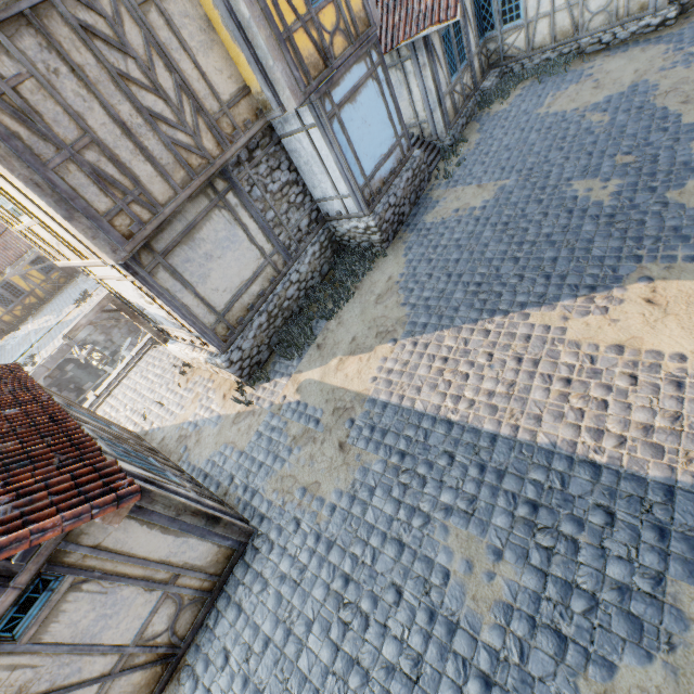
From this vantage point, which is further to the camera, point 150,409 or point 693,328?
point 150,409

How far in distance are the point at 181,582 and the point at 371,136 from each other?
10.2m

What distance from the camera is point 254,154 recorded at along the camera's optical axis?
820 cm

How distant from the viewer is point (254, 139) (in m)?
8.14

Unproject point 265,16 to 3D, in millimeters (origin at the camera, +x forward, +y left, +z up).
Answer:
(6336, 1495, 6029)

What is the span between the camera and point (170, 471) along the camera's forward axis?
6.89 meters

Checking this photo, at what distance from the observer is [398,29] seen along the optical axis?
9.61m

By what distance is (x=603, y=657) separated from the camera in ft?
11.6

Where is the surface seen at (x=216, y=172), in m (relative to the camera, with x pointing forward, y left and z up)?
(7.03, 2.65, 3.53)

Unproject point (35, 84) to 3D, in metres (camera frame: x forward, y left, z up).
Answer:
(4.84, 4.35, 3.67)

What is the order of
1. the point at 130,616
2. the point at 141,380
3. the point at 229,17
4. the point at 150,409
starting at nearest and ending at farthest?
the point at 130,616, the point at 229,17, the point at 150,409, the point at 141,380

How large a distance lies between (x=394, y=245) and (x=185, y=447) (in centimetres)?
755

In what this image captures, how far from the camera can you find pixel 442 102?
1099 cm

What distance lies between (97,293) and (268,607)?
70.8ft

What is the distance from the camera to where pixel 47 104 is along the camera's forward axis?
496 cm

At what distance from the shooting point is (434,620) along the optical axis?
432 centimetres

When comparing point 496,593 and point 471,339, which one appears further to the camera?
point 471,339

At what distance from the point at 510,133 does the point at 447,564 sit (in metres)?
11.7

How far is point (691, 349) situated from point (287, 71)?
27.6ft

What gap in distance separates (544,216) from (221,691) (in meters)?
10.4

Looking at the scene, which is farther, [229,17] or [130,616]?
[229,17]

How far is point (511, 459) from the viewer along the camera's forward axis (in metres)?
5.05

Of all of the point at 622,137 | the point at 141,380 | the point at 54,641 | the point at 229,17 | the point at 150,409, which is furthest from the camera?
the point at 141,380
